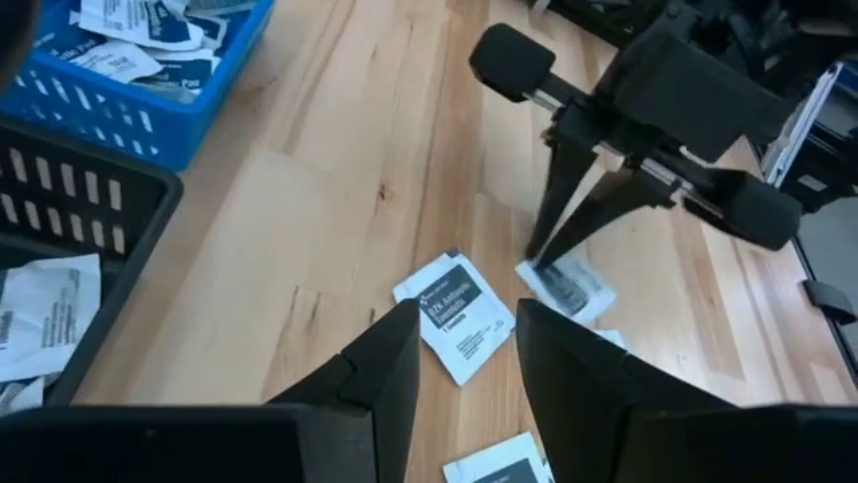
<question>If the robot shifts sideways to the camera's left, does it go toward or away from the black bin @ <87, 201>?</question>
<answer>toward</answer>
<question>Someone facing the camera is told to glance toward the black bin @ <87, 201>. With 12 o'clock straight ahead, should they glance nearer 9 o'clock or 3 o'clock?</question>
<answer>3 o'clock</answer>
